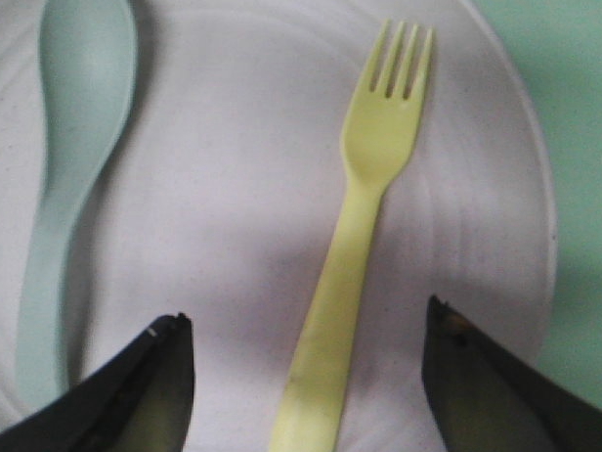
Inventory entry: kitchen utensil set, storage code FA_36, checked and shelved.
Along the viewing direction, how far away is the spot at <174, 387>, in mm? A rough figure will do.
Somewhere near 101 millimeters.
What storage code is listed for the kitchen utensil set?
FA_36
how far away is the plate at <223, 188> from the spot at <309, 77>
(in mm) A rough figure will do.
That's roughly 52 millimeters.
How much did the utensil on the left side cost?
Can't tell from the photo
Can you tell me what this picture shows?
A yellow fork and a grey-green utensil lie on a pale round surface, with a green area to the right and dark gripper fingers at the bottom.
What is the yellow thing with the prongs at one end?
A fork
